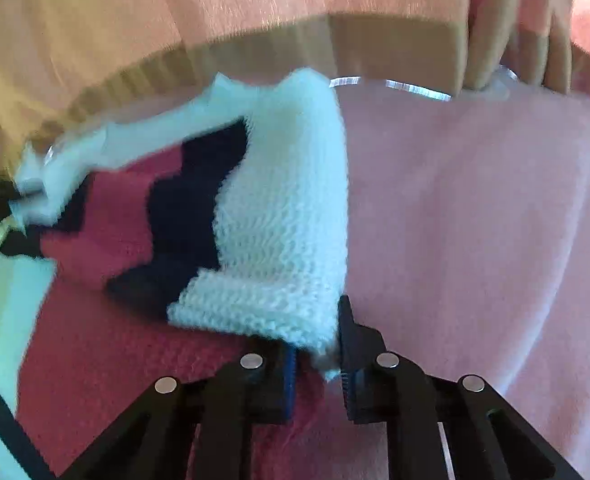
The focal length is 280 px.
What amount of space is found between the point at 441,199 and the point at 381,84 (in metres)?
0.148

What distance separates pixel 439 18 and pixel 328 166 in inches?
6.61

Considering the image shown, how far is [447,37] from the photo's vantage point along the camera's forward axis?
0.526ft

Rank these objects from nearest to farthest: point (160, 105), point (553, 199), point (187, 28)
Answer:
point (553, 199)
point (187, 28)
point (160, 105)

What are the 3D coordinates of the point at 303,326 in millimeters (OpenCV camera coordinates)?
(3, 30, 94)

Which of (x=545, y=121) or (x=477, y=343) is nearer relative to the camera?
(x=477, y=343)

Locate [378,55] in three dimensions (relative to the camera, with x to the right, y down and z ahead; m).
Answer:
(0.071, -0.166, 0.205)

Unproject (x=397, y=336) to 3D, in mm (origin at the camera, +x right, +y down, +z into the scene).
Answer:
(43, 41, 110)

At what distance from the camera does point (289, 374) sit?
0.263 feet

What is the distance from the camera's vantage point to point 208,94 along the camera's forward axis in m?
0.249

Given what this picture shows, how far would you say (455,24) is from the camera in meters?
0.147

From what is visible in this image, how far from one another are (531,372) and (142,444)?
0.147 meters

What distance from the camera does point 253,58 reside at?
219 millimetres

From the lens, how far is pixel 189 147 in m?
0.216

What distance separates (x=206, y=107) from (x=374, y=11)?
179 millimetres

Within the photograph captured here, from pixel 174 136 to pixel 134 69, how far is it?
161 mm

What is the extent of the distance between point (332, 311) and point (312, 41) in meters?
0.230

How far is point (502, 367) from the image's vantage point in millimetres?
89

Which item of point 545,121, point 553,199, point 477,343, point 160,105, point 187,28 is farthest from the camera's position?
point 160,105

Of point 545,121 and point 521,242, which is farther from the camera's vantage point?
point 545,121

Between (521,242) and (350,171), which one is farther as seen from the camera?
(350,171)

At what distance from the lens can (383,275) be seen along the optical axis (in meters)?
0.126

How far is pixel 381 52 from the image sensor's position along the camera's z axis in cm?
20.1
